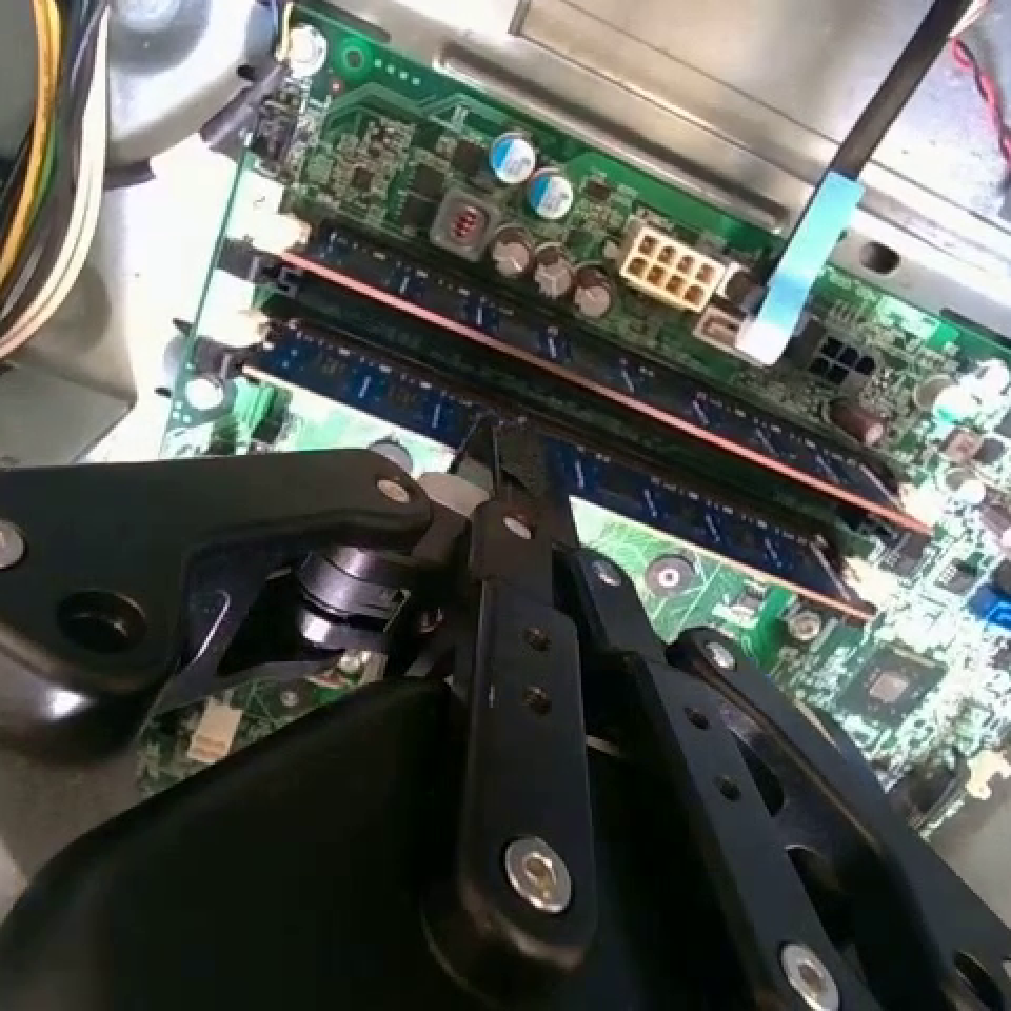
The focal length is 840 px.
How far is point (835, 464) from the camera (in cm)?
17.6
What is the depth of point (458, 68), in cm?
16.2
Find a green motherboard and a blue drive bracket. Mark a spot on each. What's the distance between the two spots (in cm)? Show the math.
Green motherboard: pixel (369, 146), depth ≈ 16.1 cm
Blue drive bracket: pixel (837, 199), depth ≈ 15.4 cm
Gap in the image plane ≈ 8.9 cm
Depth gap = 16.1 − 15.4 = 0.7 cm
Total distance = √(gap in the image plane² + depth gap²) = √(8.9² + 0.7²) = 8.9 cm
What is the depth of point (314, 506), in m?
0.098
